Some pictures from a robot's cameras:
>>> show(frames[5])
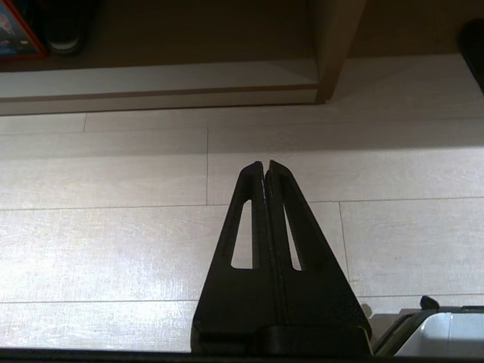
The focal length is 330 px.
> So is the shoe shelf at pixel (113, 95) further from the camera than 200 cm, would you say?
No.
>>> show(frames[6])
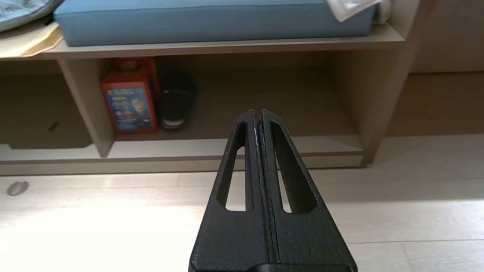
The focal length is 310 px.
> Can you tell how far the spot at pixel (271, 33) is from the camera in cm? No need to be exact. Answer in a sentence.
The image puts the spot at pixel (271, 33) at a depth of 70 cm.
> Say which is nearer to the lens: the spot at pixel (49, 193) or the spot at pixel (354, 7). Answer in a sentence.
From the camera's viewpoint, the closer of the spot at pixel (49, 193) and the spot at pixel (354, 7) is the spot at pixel (354, 7).
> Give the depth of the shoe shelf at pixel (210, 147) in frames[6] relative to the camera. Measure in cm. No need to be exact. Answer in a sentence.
In camera coordinates, the shoe shelf at pixel (210, 147) in frames[6] has a depth of 95 cm.
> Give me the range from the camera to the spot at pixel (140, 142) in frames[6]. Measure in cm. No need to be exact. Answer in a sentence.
Looking through the camera, the spot at pixel (140, 142) in frames[6] is about 96 cm away.
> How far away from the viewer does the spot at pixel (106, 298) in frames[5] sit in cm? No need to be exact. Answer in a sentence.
The spot at pixel (106, 298) in frames[5] sits 65 cm from the camera.
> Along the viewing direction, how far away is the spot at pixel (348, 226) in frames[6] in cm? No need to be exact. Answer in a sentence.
The spot at pixel (348, 226) in frames[6] has a depth from the camera of 84 cm.
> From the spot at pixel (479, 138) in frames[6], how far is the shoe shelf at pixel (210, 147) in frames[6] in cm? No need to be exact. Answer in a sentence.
The direct distance between the spot at pixel (479, 138) in frames[6] and the shoe shelf at pixel (210, 147) in frames[6] works out to 91 cm.
